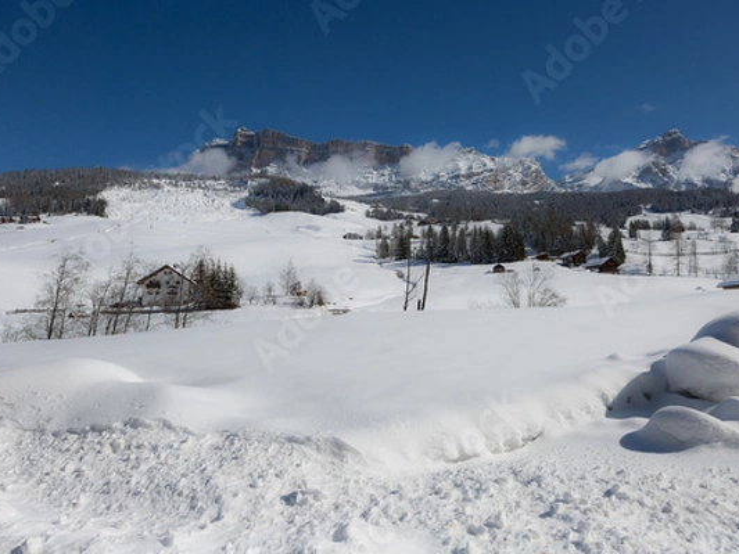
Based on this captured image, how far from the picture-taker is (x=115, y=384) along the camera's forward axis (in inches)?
316

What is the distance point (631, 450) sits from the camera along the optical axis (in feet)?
19.6

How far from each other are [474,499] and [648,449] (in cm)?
304

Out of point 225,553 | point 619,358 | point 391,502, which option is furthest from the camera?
point 619,358

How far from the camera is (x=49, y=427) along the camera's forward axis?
7.00 meters

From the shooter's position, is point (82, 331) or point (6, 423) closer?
point (6, 423)

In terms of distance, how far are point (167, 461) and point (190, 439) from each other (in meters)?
0.47

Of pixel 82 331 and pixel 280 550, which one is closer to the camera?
pixel 280 550

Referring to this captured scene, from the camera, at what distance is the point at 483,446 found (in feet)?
21.1

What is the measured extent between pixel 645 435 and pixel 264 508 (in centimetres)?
569

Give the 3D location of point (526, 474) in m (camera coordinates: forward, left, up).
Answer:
(5.46, -2.12, -2.67)

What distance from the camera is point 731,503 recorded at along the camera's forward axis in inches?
175

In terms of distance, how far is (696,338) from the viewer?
9238 mm

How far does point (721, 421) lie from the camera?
599cm

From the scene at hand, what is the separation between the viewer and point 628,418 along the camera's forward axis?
7286 millimetres

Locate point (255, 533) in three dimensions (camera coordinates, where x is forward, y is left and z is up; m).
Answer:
(4.42, 1.23, -2.80)

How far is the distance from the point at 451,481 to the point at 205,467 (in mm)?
3375

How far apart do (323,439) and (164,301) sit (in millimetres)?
60137

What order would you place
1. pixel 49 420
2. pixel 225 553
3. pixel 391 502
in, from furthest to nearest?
1. pixel 49 420
2. pixel 391 502
3. pixel 225 553

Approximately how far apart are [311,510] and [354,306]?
4881cm

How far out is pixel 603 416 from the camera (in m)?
7.64

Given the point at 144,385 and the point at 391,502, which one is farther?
the point at 144,385

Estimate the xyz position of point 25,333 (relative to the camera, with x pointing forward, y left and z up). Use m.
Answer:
(33.25, 27.97, -4.59)
